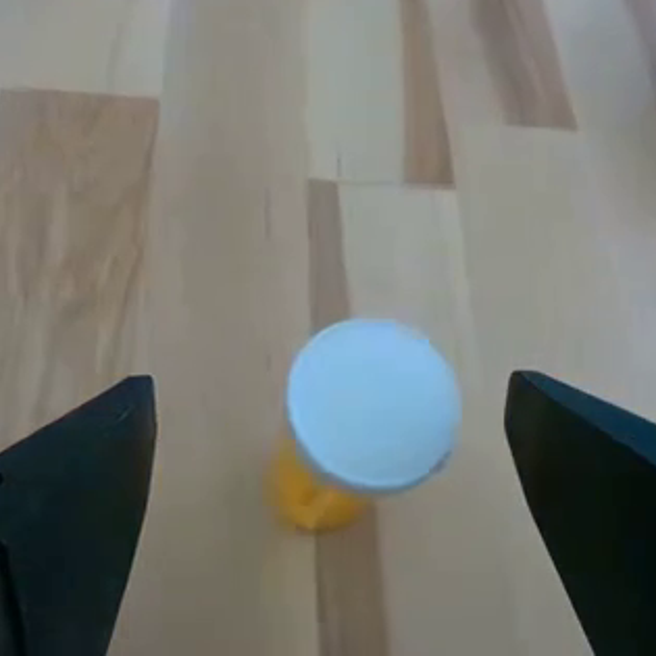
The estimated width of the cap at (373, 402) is 0.026 metres.
